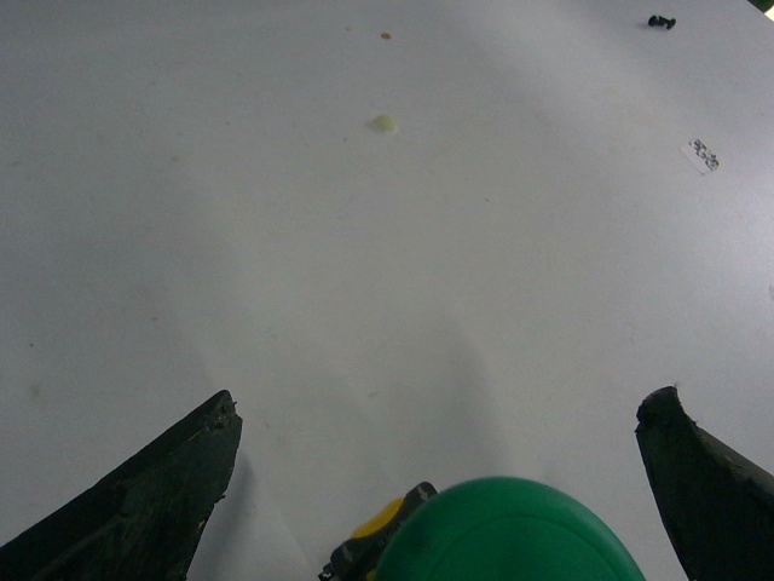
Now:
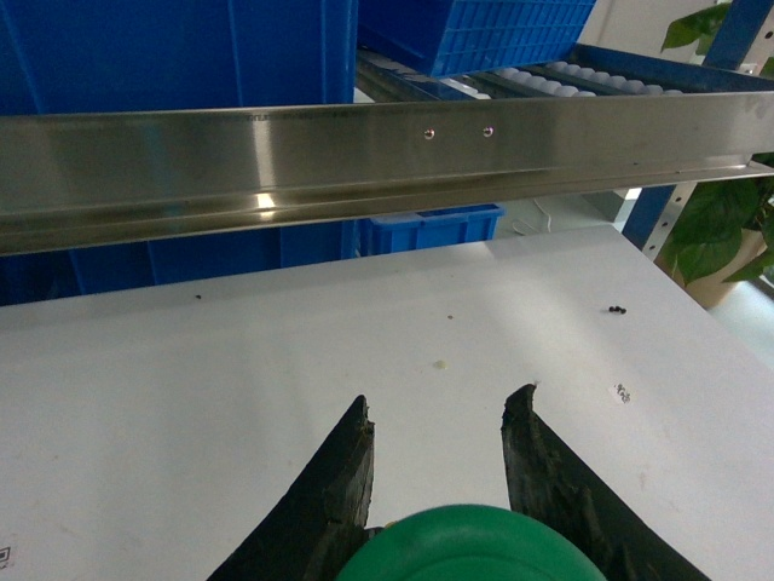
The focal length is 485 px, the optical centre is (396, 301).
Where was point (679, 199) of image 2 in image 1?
out of view
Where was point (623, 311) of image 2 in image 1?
[670, 24]
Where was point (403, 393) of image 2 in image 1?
[312, 186]
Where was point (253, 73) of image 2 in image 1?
out of view
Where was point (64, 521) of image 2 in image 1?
out of view
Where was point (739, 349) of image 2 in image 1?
out of view
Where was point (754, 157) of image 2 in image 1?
out of view
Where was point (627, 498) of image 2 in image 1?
[761, 334]
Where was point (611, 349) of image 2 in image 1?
[667, 83]
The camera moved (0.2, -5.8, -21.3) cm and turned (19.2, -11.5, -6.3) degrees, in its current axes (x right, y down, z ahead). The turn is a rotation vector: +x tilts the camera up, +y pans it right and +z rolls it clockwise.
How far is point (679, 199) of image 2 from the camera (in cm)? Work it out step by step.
In image 1: out of view, so can't triangulate
Depth ≈ 79.2 cm
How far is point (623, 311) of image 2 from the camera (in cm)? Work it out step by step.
In image 1: (670, 24)
Lens distortion: small
With the camera's turn undone = (670, 24) rotated by (-19.2, 11.5, 6.3) degrees = (794, 223)
Shift in x = 794 - 623 = 171 px
Pixels from centre = 794 - 396 = 398 px
Depth = (focal length · move right - pixels from centre · move ahead) / shift = (485 · 0.2 - 398 · (-21.3)) / 171 = (97 - (-8477.4)) / 171 = 8574.4 / 171 = 50.1 cm
